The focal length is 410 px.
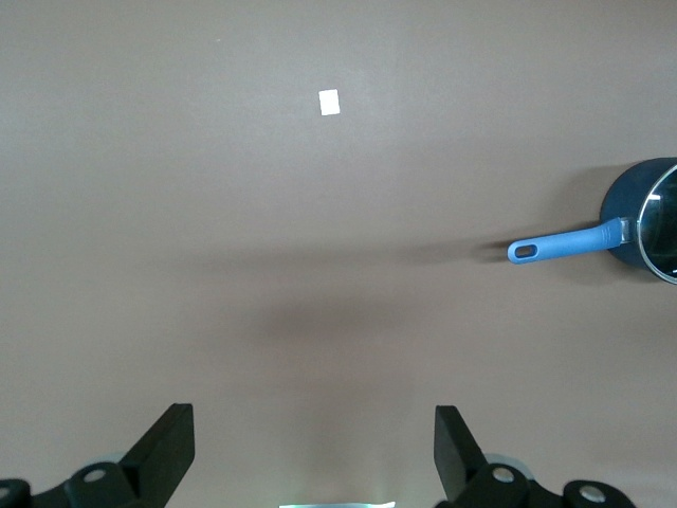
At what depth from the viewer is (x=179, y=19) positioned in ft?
1.679

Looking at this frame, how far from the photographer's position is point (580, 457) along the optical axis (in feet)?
2.231

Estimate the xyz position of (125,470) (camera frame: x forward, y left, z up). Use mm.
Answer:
(112, 60, -58)

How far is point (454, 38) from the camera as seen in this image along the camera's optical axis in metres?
0.526

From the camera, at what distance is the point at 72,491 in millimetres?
98

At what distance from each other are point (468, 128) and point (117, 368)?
0.621 metres

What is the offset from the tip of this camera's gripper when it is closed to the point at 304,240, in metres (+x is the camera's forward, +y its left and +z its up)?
(0.418, 0.043, 0.087)

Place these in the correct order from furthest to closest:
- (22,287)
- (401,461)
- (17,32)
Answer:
(401,461) > (22,287) > (17,32)

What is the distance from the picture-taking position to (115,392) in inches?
24.78

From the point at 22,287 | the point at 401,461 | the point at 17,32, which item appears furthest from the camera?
the point at 401,461

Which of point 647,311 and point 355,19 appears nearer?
point 355,19

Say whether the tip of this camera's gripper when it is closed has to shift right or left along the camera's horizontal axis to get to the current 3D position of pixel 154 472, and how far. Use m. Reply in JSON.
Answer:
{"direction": "left", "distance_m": 0.045}

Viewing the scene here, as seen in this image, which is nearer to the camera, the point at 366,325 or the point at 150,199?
the point at 150,199

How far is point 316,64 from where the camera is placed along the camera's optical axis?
0.529 meters

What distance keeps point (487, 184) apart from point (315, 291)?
286 mm

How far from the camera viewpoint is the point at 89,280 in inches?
23.10

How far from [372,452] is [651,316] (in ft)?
1.587

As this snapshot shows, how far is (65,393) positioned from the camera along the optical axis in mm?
627

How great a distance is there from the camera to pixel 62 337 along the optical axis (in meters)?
0.606

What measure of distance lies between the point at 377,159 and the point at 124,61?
34.9cm

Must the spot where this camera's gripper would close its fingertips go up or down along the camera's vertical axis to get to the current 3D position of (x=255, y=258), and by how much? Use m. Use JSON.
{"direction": "up", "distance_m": 0.062}

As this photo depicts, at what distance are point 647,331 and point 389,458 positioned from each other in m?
0.453

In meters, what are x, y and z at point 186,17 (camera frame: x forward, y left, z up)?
(0.512, 0.195, 0.304)

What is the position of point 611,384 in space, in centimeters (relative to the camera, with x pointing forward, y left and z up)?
(64.9, -43.2, -20.2)

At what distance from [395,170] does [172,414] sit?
1.558 feet

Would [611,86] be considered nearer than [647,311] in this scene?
Yes

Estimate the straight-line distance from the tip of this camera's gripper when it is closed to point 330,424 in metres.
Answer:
0.530
